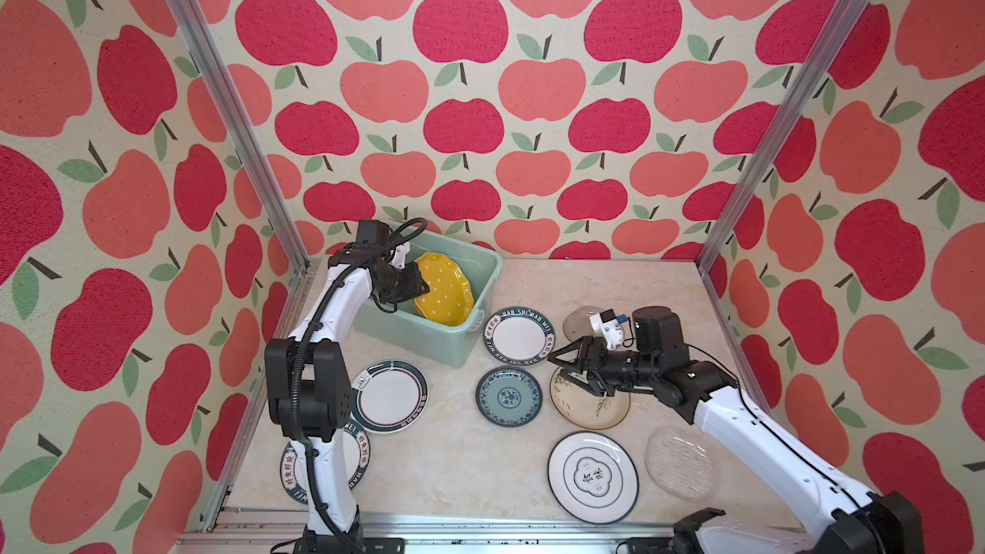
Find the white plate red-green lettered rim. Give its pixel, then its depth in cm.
(514, 336), 107.4 cm
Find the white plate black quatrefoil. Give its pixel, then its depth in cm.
(592, 476), 84.6 cm
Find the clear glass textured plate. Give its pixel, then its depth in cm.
(682, 463), 86.9 cm
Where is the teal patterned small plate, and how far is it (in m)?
(509, 396), 0.960 m
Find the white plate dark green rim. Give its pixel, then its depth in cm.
(395, 394), 95.4 cm
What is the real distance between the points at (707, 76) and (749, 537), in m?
0.861
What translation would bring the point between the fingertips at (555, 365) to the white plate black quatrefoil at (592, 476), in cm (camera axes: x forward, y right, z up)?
7.1, 8.8, -23.2
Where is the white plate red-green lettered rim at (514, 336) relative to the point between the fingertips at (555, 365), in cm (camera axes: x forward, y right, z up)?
29.9, -5.2, 3.0
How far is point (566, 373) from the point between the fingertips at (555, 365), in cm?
2.9
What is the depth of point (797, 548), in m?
0.493
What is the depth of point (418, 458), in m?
0.882
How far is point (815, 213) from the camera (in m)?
0.861
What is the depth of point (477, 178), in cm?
107.0
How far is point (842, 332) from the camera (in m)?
0.786
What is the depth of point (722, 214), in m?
1.129
